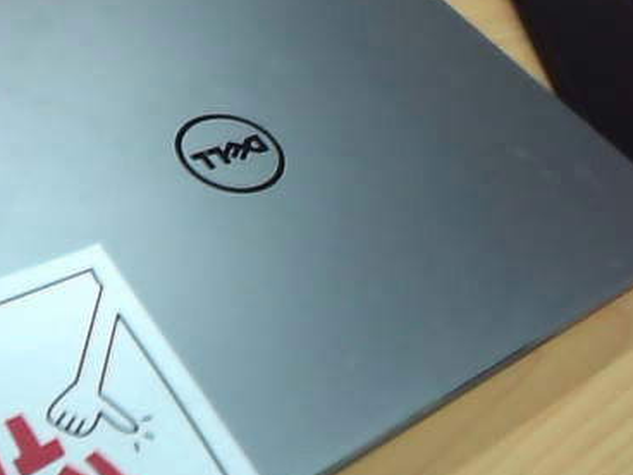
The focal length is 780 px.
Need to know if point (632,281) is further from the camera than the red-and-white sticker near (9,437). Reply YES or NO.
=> YES
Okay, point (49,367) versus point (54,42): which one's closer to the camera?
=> point (49,367)
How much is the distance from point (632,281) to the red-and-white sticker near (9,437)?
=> roughly 22.6 centimetres
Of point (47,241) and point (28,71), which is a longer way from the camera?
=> point (28,71)
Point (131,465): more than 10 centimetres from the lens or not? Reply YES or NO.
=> YES
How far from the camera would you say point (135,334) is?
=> roughly 22.0 centimetres
